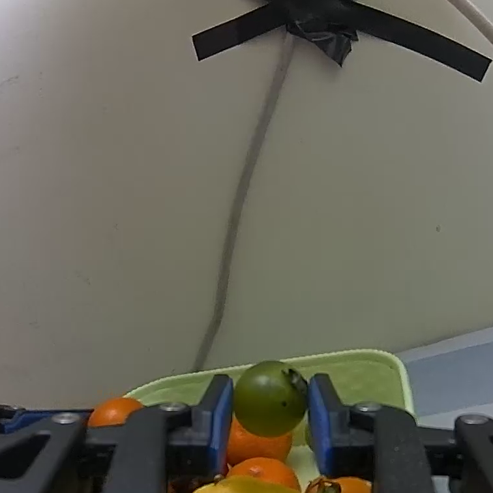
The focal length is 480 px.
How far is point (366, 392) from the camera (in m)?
0.261
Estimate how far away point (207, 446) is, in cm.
9.3
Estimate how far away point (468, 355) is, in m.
0.319
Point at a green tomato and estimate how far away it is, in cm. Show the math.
Location: (270, 395)
Edge pixels: (270, 360), (270, 436)
Span in pixels = 436 - 360 = 76 px
True span: about 2.3 cm
Distance from the camera = focal length * true span / span in pixels = 480 * 2.3 / 76 = 14.5 cm
